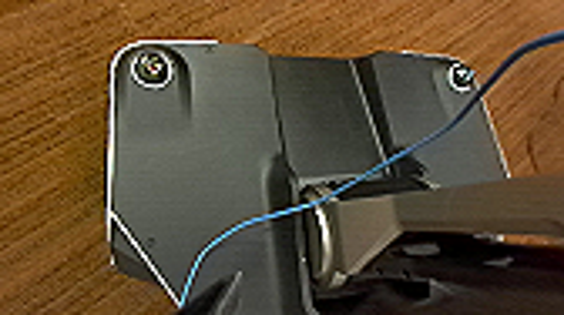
Prompt: For this photo, is the spot at pixel (189, 286) or the spot at pixel (498, 226) closer to the camera?
Response: Should be the spot at pixel (498, 226).

Prompt: Is the spot at pixel (394, 273) less than 5.5 in away from where the picture was taken?
Response: Nope

Prompt: farther from camera: the spot at pixel (219, 38) than the spot at pixel (320, 185)?
Response: Yep

Prompt: Now determine: the spot at pixel (273, 259) or the spot at pixel (421, 88), which is farther from the camera?
Response: The spot at pixel (421, 88) is farther.

Prompt: What distance is there between the spot at pixel (421, 88) and the spot at pixel (498, 226)?
Response: My estimate is 17.1 in.

Prompt: How far is it from the spot at pixel (273, 259) over to the spot at pixel (320, 185)?
Response: About 4.2 in.

Prompt: So how far is the spot at pixel (394, 273) from the spot at pixel (189, 286)?
Response: Just about 8.8 in.

